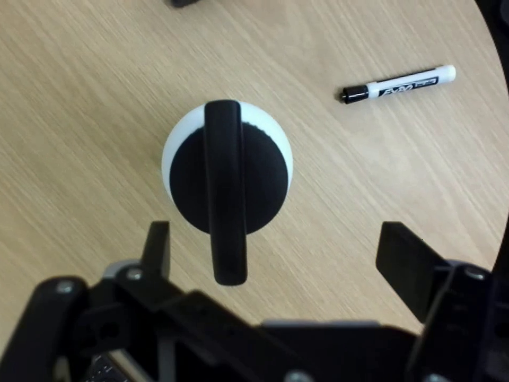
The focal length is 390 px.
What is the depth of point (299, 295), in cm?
49.2
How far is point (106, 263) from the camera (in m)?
0.49
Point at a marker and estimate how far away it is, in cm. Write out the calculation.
Location: (440, 75)
Edge pixels: (340, 96), (455, 71)
Size in pixels = sqrt((455 - 340)^2 + (96 - 71)^2) = 118 px
Physical size: about 12.1 cm
Depth = focal length * physical size / size in pixels = 390 * 12.1 / 118 = 40.0 cm
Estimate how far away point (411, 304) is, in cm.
13.5
